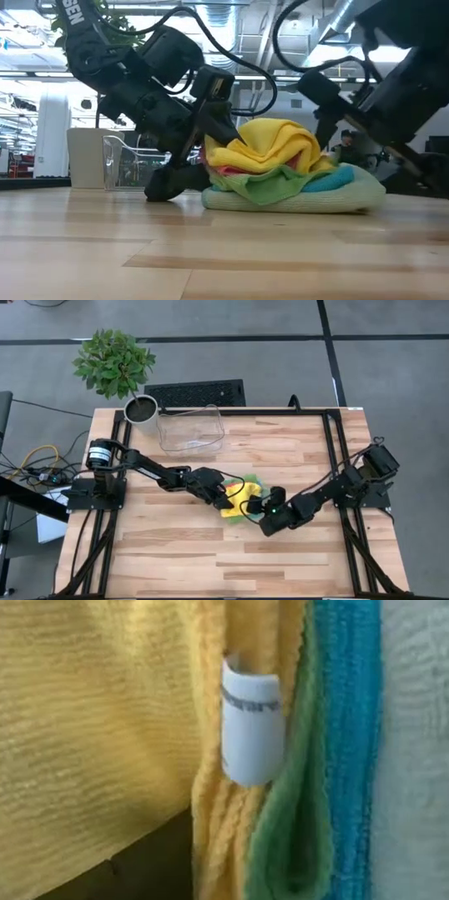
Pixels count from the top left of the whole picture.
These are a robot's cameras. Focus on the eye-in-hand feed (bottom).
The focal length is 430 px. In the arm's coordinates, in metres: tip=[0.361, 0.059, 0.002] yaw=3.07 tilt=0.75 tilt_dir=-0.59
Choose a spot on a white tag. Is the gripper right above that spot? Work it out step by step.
White tag: pixel (250, 722)
Going straight down, the gripper lands at: (314, 817)
Offset right in the picture ≈ 0.011 m, after correcting for the viewing angle (in raw pixels, the point is left of the landing spot)
Offset up in the picture ≈ 0.023 m
Picture right, in the arm's axes = (cos(yaw), sin(yaw)) = (cos(3.07), sin(3.07)) = (-0.997, 0.072)
Picture up, in the arm's axes = (-sin(yaw), cos(yaw)) = (-0.072, -0.997)
Move = offset right * picture right + offset up * picture up = 0.011 * (-0.997, 0.072) + 0.023 * (-0.072, -0.997) = (-0.013, -0.022) m
Goal = tip + move = (0.361, 0.059) + (-0.013, -0.022) = (0.348, 0.037) m
Distance to move = sqrt((-0.013)^2 + (-0.022)^2) = 0.026 m
Lined up (within 0.02 m)? 0.026 >= 0.02, so no
